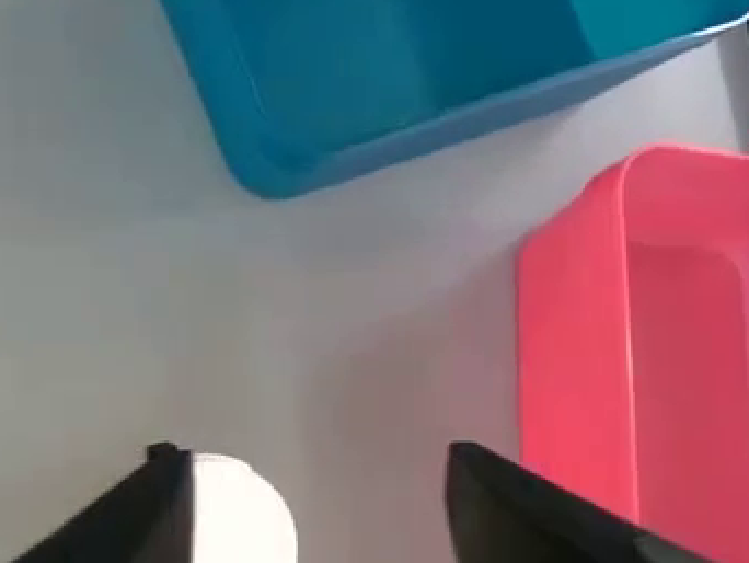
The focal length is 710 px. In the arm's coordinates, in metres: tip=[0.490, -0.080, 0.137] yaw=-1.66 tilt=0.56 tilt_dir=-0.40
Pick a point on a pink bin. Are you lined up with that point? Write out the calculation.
Pink bin: pixel (734, 377)
Where the gripper would land: (226, 480)
Error right in the picture ≈ 0.210 m
Error up in the picture ≈ 0.041 m
Picture right, in the arm's axes = (cos(yaw), sin(yaw)) = (cos(-1.66), sin(-1.66)) = (-0.089, -0.996)
Picture up, in the arm's axes = (-sin(yaw), cos(yaw)) = (0.996, -0.089)
Move = error right × picture right + error up × picture up = 0.210 × (-0.089, -0.996) + 0.041 × (0.996, -0.089) = (0.022, -0.213) m
New position = tip + move = (0.490, -0.080) + (0.022, -0.213) = (0.512, -0.293) m
Distance to move = √(0.022² + (-0.213)²) = 0.214 m
Lined up (within 0.02 m)? 0.214 ≥ 0.02, so no
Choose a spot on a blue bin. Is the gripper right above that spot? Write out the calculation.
Blue bin: pixel (358, 66)
Where the gripper would land: (226, 480)
Error right in the picture ≈ 0.048 m
Error up in the picture ≈ 0.155 m
Picture right, in the arm's axes = (cos(yaw), sin(yaw)) = (cos(-1.66), sin(-1.66)) = (-0.089, -0.996)
Picture up, in the arm's axes = (-sin(yaw), cos(yaw)) = (0.996, -0.089)
Move = error right × picture right + error up × picture up = 0.048 × (-0.089, -0.996) + 0.155 × (0.996, -0.089) = (0.150, -0.062) m
New position = tip + move = (0.490, -0.080) + (0.150, -0.062) = (0.640, -0.142) m
Distance to move = √(0.150² + (-0.062)²) = 0.162 m
Lined up (within 0.02 m)? 0.162 ≥ 0.02, so no
